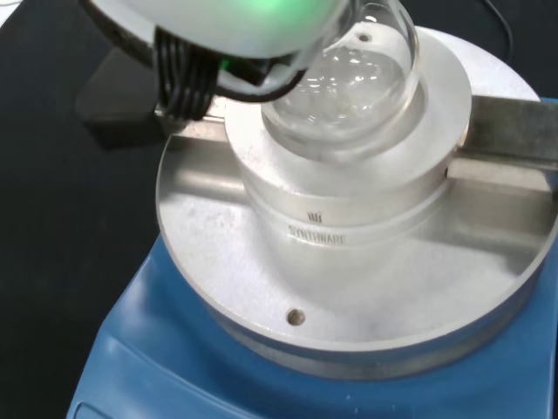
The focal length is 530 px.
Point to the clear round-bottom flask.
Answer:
(349, 78)

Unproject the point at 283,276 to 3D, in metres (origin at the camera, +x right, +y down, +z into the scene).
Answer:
(0.001, 0.021, 0.171)

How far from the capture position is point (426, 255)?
16.7 centimetres

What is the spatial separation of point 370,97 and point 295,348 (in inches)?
3.10

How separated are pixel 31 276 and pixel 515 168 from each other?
25.3 centimetres

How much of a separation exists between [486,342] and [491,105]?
0.259ft

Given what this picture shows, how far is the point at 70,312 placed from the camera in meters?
0.28

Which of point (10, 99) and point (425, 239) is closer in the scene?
point (425, 239)

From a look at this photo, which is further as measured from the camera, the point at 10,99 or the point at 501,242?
the point at 10,99

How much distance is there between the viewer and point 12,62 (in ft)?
1.32

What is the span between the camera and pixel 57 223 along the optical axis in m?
0.31

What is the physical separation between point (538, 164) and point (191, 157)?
12.0cm

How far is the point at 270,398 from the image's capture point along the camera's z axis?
0.18 metres

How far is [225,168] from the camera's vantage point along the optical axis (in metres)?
0.20

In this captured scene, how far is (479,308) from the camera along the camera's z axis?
156 millimetres

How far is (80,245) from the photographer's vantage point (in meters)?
0.30

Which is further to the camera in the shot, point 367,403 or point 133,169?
point 133,169

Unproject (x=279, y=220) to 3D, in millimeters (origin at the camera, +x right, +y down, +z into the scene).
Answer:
(-1, 3, 176)

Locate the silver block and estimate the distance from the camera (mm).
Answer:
[349,201], 156 mm
